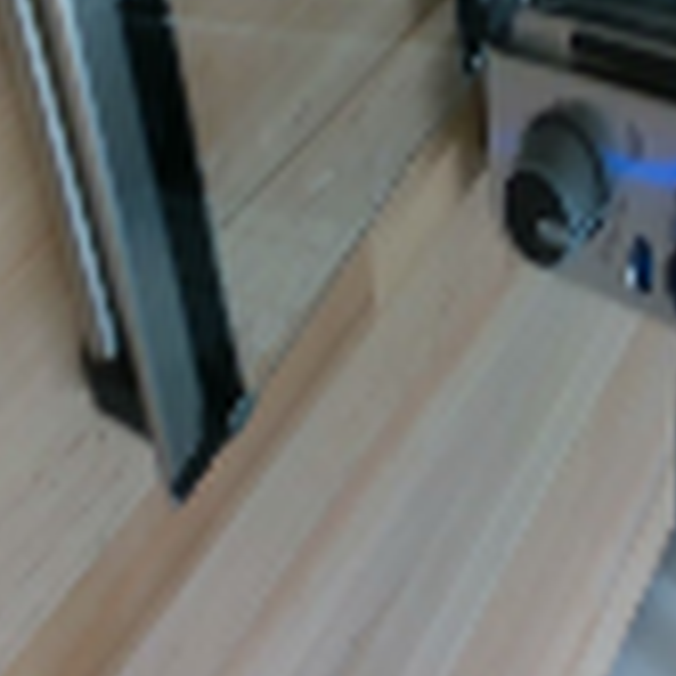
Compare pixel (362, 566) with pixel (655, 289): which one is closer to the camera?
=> pixel (655, 289)
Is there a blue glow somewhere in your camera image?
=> Yes, a blue glow is visible.
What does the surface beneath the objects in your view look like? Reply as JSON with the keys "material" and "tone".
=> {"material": "wood", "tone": "light"}
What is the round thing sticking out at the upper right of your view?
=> A dark grey knob
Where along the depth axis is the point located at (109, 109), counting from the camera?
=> 235 mm
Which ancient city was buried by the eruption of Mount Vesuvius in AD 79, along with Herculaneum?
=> Pompeii
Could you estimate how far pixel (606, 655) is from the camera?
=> 680 mm
